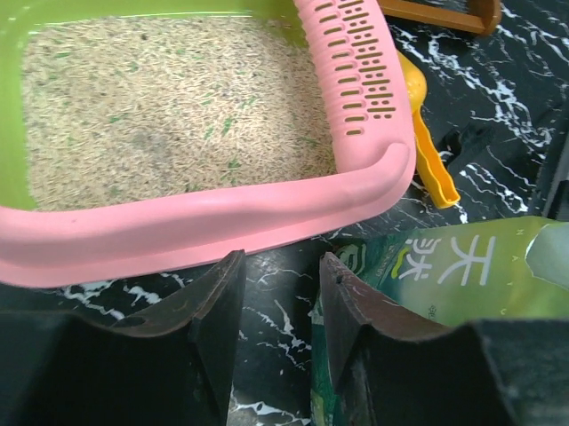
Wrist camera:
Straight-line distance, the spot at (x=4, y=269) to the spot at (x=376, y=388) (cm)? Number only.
24
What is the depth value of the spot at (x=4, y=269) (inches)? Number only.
8
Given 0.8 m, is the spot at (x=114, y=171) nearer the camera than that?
yes
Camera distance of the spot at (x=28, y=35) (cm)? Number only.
31
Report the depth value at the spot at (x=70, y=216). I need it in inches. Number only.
7
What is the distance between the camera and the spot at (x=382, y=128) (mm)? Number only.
291
